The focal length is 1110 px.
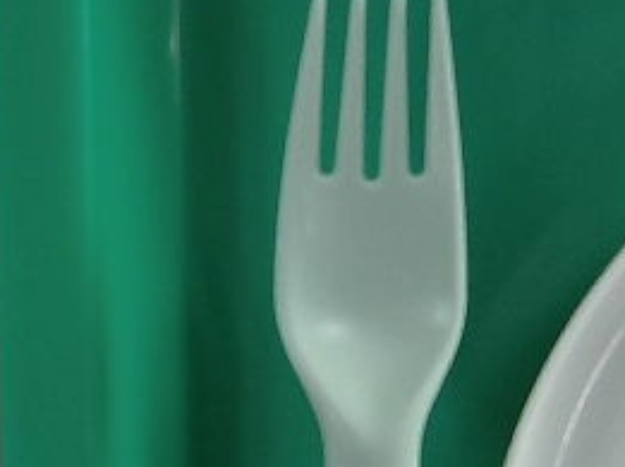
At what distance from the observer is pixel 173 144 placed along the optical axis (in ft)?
0.59

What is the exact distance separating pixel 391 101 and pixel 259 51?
0.02 metres

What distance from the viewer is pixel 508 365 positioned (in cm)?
18.5

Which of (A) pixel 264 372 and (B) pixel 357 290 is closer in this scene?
(B) pixel 357 290

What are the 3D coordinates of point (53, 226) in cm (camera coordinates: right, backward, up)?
(-3.6, -15.4, 0.1)

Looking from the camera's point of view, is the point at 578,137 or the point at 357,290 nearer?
the point at 357,290

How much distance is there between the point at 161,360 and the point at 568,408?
6.5cm

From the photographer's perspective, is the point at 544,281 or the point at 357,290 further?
the point at 544,281

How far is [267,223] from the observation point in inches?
7.17

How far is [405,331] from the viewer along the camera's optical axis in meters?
0.15

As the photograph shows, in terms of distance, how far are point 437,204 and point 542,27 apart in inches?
1.53

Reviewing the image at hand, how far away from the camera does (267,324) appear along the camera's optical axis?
18.4 centimetres

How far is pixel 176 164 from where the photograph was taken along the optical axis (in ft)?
0.59

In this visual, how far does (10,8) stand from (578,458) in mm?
111

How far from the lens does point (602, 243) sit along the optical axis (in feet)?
0.60

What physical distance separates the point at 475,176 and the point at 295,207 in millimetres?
36

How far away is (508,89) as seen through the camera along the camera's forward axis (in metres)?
0.18

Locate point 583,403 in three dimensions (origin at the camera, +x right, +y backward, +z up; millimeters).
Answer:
(43, -177, -27)

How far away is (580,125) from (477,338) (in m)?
0.04

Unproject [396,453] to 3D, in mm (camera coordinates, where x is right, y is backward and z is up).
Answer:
(11, -147, -29)

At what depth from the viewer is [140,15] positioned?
169 millimetres
